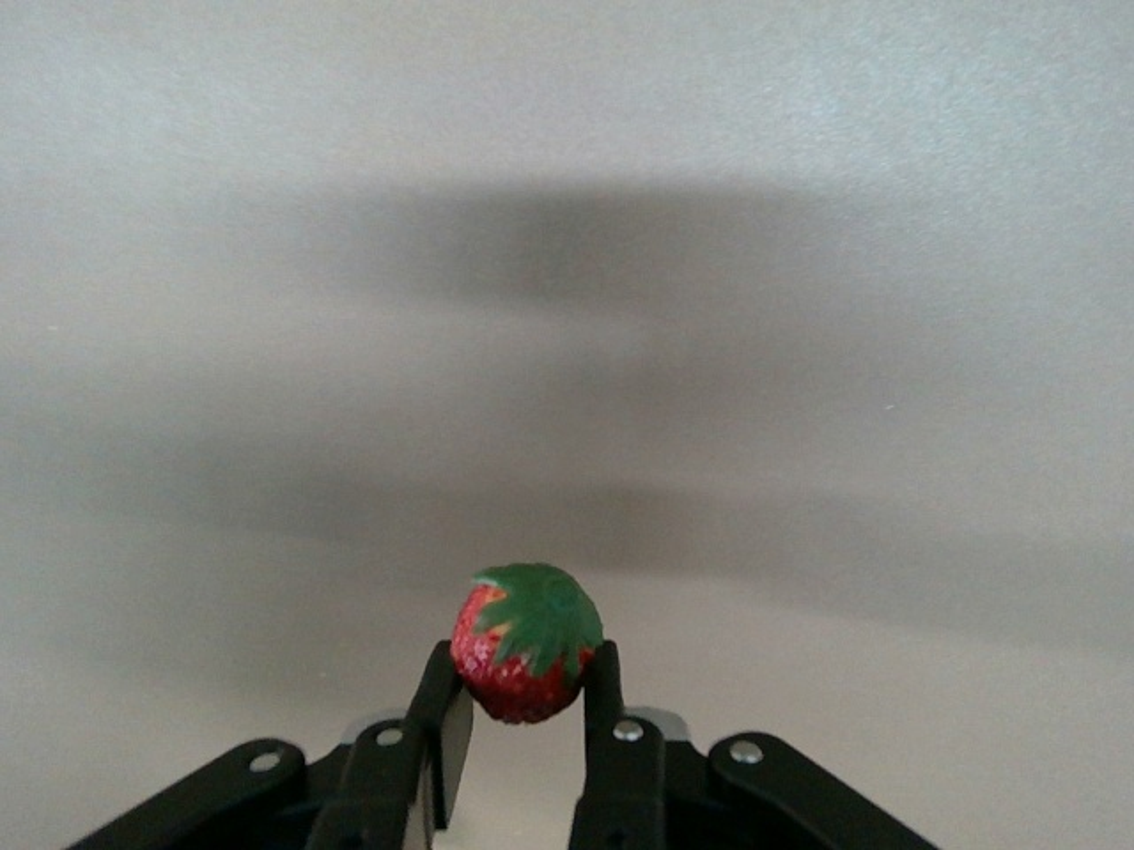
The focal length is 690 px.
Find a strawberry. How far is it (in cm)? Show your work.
Location: (527, 643)
Edge pixels: (489, 712), (558, 568)
Apparent size = √((558 - 489)² + (712 - 568)²) = 160 px
Actual size ≈ 3.3 cm
Depth = focal length × actual size / apparent size = 690 × 3.3 / 160 = 14.2 cm
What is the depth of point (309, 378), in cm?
23.9
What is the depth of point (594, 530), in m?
0.234
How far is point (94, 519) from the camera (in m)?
0.286
